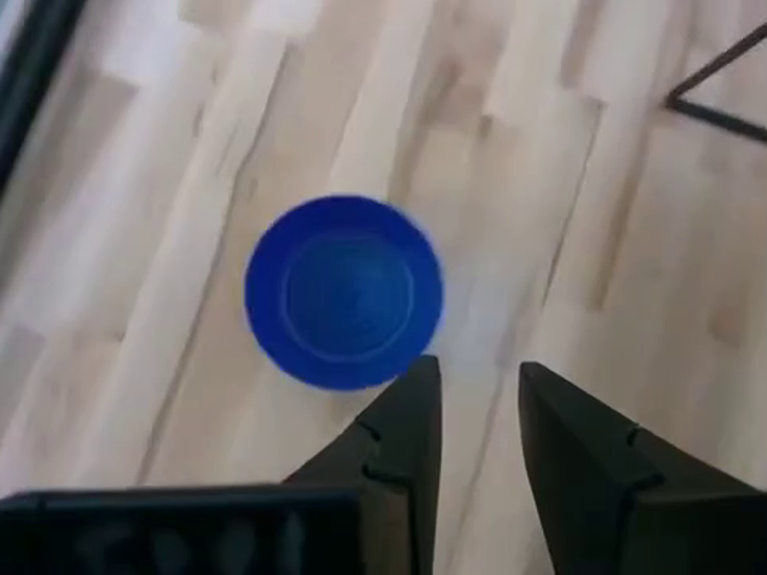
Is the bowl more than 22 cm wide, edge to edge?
no
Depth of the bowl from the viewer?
35.9 cm
